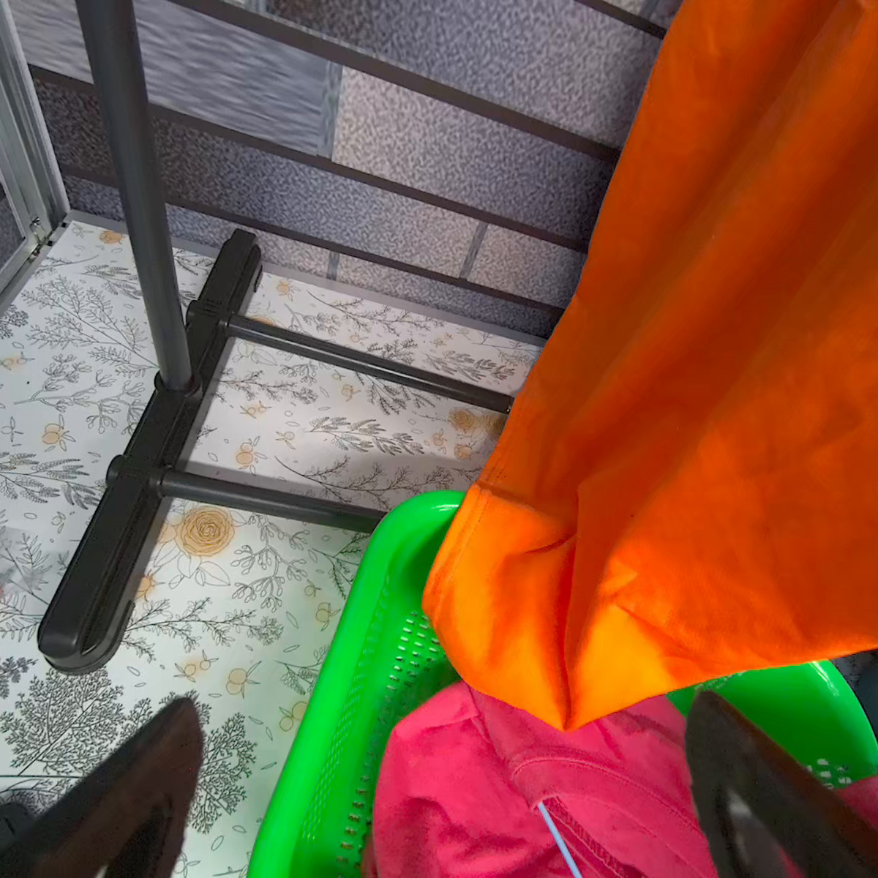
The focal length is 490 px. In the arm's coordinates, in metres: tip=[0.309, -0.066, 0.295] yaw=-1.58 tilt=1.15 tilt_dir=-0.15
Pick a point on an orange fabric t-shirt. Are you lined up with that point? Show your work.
Orange fabric t-shirt: at (813, 459)
Where the gripper would land if lowered straight down: (320, 791)
Offset right in the picture ≈ 0.130 m
Offset up in the picture ≈ 0.077 m
Picture right, in the arm's axes = (cos(yaw), sin(yaw)) = (cos(-1.58), sin(-1.58)) = (-0.009, -1.000)
Picture up, in the arm's axes = (-sin(yaw), cos(yaw)) = (1.000, -0.009)
Move = offset right × picture right + offset up × picture up = 0.130 × (-0.009, -1.000) + 0.077 × (1.000, -0.009) = (0.076, -0.131) m
New position = tip + move = (0.309, -0.066) + (0.076, -0.131) = (0.385, -0.197) m
Length of the move = √(0.076² + (-0.131)²) = 0.151 m
Lined up (within 0.02 m)? 0.151 ≥ 0.02, so no
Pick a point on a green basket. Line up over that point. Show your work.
Green basket: at (383, 666)
Where the gripper would land if lowered straight down: (320, 791)
Offset right in the picture ≈ 0.044 m
Offset up in the picture ≈ 0.076 m
Picture right, in the arm's axes = (cos(yaw), sin(yaw)) = (cos(-1.58), sin(-1.58)) = (-0.009, -1.000)
Picture up, in the arm's axes = (-sin(yaw), cos(yaw)) = (1.000, -0.009)
Move = offset right × picture right + offset up × picture up = 0.044 × (-0.009, -1.000) + 0.076 × (1.000, -0.009) = (0.076, -0.045) m
New position = tip + move = (0.309, -0.066) + (0.076, -0.045) = (0.385, -0.111) m
Length of the move = √(0.076² + (-0.045)²) = 0.088 m
Lined up to begin with (within 0.02 m)? 0.088 ≥ 0.02, so no
